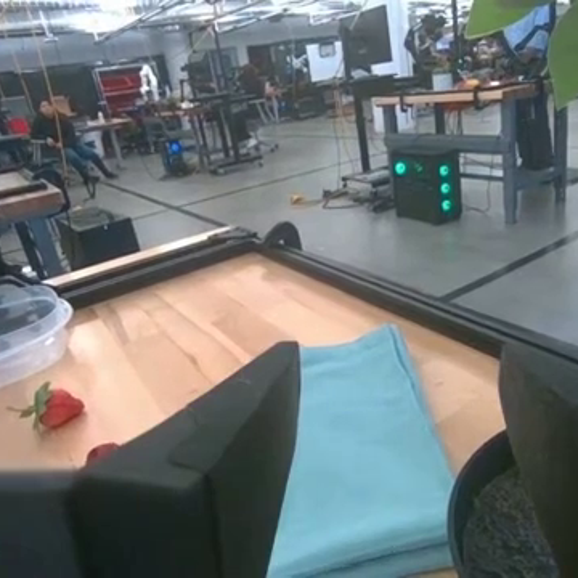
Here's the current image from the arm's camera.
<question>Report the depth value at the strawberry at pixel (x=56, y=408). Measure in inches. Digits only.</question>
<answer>17.5</answer>
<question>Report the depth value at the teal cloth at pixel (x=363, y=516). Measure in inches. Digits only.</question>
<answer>11.7</answer>
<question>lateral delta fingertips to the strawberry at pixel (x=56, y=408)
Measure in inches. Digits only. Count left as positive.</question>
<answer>10.5</answer>
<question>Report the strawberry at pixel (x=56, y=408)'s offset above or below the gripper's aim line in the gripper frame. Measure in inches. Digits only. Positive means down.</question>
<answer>7.8</answer>
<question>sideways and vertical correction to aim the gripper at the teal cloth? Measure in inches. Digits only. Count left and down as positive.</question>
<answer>0.2, 6.7</answer>
